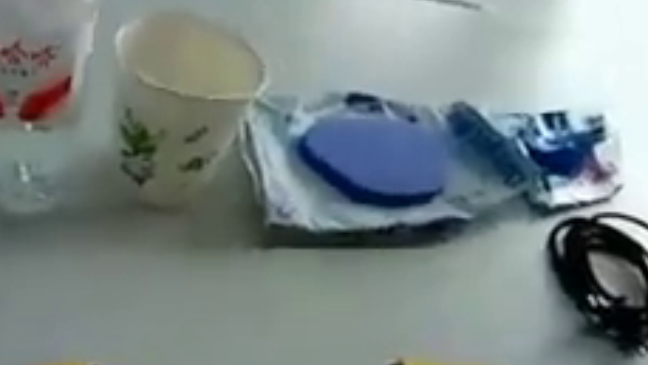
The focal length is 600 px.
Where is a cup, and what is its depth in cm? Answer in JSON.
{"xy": [182, 106], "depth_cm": 26.1}
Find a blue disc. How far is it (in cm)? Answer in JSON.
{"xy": [366, 159], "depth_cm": 36.7}
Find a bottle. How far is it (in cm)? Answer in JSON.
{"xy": [26, 29], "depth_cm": 21.3}
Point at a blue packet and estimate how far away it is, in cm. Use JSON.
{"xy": [547, 151], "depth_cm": 41.4}
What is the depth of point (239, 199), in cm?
32.8
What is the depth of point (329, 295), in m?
0.291
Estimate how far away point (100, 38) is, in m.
0.417
